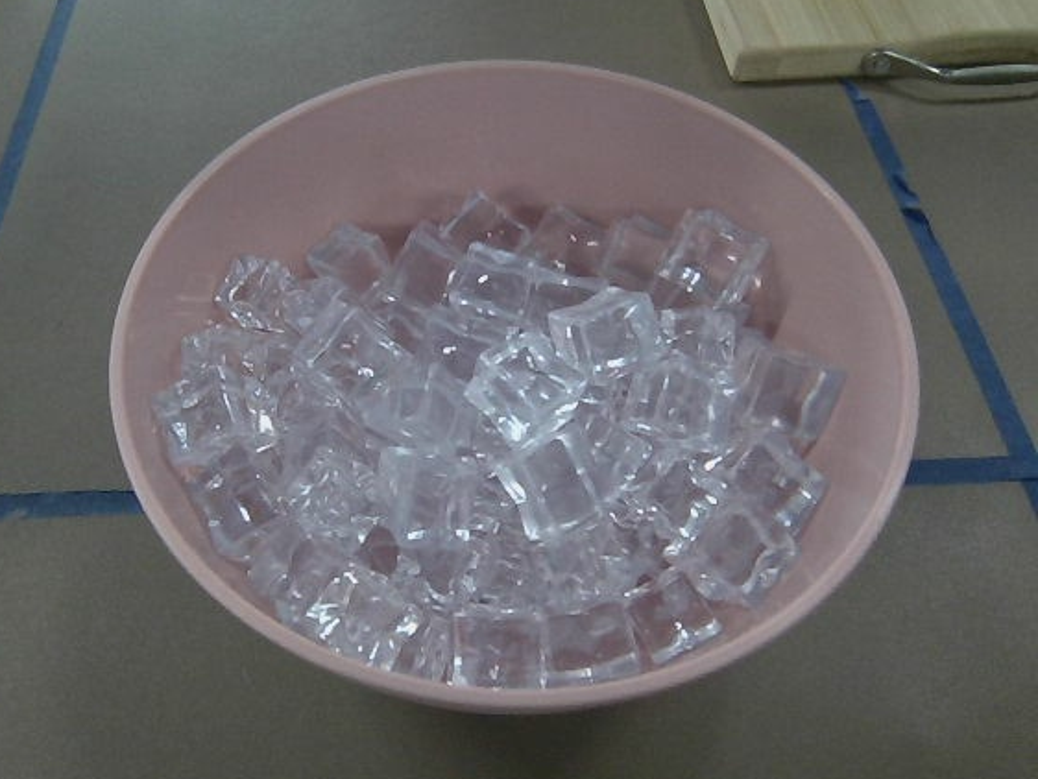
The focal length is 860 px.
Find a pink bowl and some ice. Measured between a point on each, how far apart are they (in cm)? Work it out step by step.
Pink bowl: at (503, 135), depth ≈ 29.0 cm
Ice: at (503, 445), depth ≈ 24.3 cm
Offset across the image ≈ 10.3 cm
Depth offset = 29.0 - 24.3 = 4.7 cm
Straight-line distance = sqrt(offset across the image^2 + depth offset^2) = sqrt(10.3^2 + 4.7^2) = 11.3 cm
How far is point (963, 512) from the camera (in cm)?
29.5
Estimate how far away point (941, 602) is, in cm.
27.9
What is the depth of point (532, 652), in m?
0.215
